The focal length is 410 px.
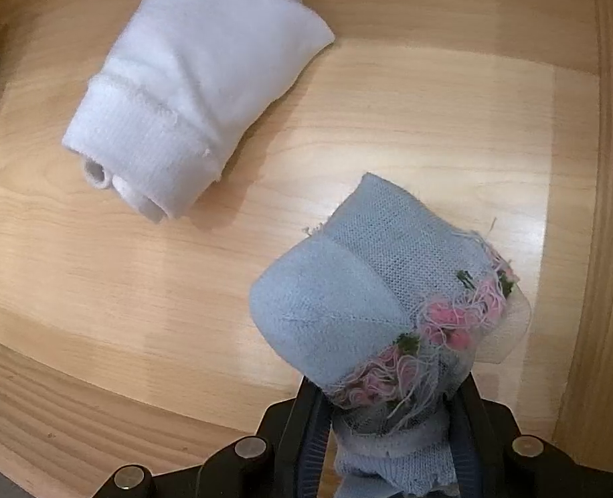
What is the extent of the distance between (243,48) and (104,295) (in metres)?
0.133

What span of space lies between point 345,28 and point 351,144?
5.2cm

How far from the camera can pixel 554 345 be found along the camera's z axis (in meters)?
0.138

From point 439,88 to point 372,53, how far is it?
0.103 feet

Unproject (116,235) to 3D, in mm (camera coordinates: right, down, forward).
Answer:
(-93, -7, 186)

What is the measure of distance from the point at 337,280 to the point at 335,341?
0.014m

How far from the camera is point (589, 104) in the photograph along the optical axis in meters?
0.131

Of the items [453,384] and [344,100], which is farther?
[344,100]

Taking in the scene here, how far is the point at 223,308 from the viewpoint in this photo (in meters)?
0.172

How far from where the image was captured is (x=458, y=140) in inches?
5.74

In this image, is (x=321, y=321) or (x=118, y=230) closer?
(x=321, y=321)

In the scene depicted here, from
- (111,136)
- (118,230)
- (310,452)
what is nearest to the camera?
(310,452)

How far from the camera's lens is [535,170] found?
0.138 meters

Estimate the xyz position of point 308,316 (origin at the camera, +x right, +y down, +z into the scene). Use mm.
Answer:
(0, 15, 92)

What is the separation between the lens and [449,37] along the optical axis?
0.145 metres

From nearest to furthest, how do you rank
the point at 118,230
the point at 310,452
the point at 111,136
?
the point at 310,452 < the point at 111,136 < the point at 118,230

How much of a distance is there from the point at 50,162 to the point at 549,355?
10.45 inches

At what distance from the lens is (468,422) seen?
0.080 meters

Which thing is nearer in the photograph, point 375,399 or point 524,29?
point 375,399

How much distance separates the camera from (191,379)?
0.583 feet

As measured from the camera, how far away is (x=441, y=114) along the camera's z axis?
0.483 ft

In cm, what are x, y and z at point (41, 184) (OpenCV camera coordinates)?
(-15.4, -3.7, 20.0)

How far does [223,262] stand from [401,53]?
0.112m
